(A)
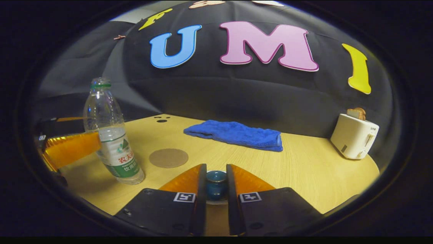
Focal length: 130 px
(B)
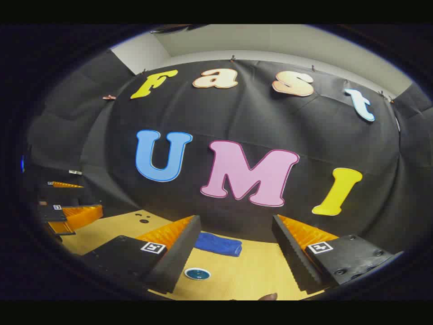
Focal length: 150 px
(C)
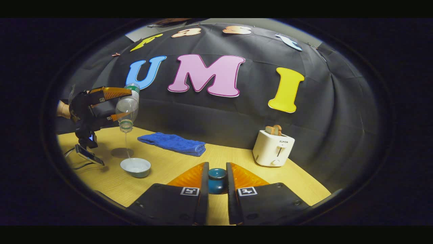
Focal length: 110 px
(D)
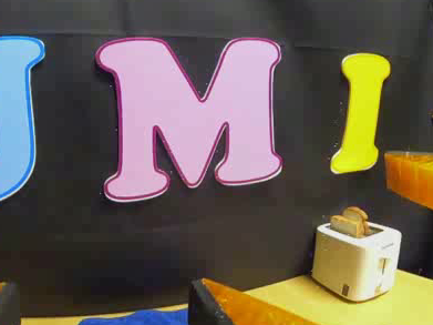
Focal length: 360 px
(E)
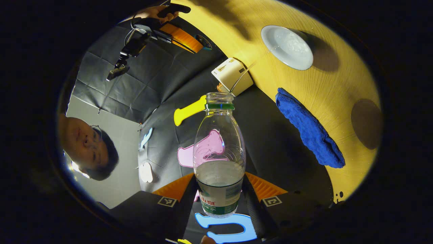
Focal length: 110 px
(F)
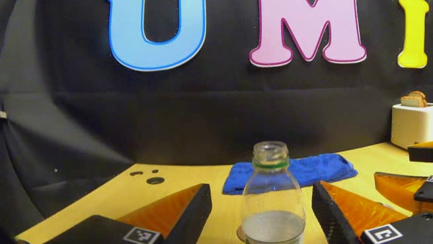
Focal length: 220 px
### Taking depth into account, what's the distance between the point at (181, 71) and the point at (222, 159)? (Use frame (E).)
~66.8 cm

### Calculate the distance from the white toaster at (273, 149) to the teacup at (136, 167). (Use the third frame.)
~45.5 cm

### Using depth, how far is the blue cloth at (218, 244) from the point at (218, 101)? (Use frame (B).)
~87.3 cm

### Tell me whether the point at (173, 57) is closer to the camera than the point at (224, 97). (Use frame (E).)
no

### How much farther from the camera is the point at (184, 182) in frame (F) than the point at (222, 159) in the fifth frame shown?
46.3 cm

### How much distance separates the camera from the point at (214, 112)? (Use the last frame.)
~56.0 cm

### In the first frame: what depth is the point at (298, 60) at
~33.7 cm

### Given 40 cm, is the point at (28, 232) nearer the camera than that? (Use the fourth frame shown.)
no

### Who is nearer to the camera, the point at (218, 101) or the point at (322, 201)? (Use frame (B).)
the point at (322, 201)

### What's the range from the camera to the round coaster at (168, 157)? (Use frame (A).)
~29.2 cm

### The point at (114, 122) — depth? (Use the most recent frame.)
~59.9 cm

